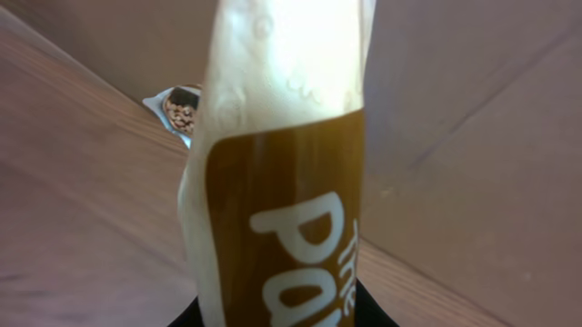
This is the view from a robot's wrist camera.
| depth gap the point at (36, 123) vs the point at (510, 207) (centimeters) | 12.8 |
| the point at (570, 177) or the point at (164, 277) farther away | point at (164, 277) |
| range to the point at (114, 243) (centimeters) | 36.4 |
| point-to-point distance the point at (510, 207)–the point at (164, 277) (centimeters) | 39.4 |
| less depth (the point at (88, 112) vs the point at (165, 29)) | point at (165, 29) |
